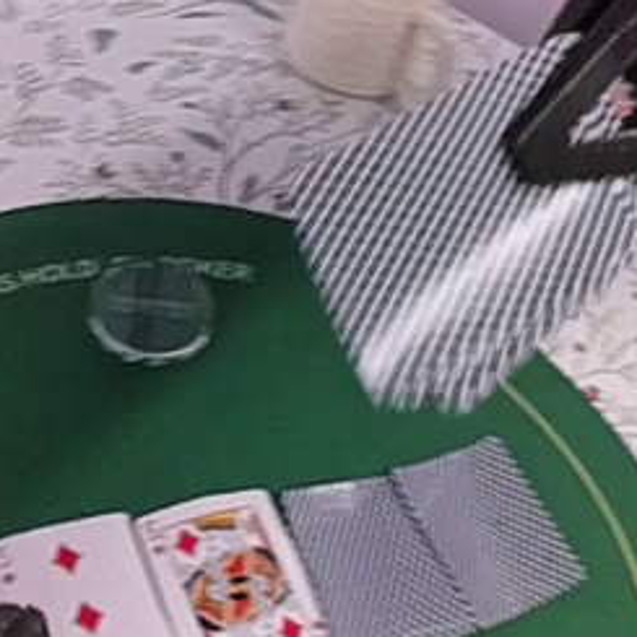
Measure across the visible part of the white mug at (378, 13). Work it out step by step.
True size ≈ 9.5 cm
Endpoints: (298, 2), (439, 22)
Apparent size = √((439 − 298)² + (22 − 2)²) = 142 px
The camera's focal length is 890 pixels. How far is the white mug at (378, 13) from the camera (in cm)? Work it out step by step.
Depth = focal length × true size / apparent size = 890 × 9.5 / 142 = 59.5 cm
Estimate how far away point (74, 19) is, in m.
0.571
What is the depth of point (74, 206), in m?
0.453
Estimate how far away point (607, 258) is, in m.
0.225
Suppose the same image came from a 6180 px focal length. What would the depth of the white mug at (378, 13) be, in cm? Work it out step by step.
Depth = focal length × true size / apparent size = 6180 × 9.5 / 142 = 413.5 cm
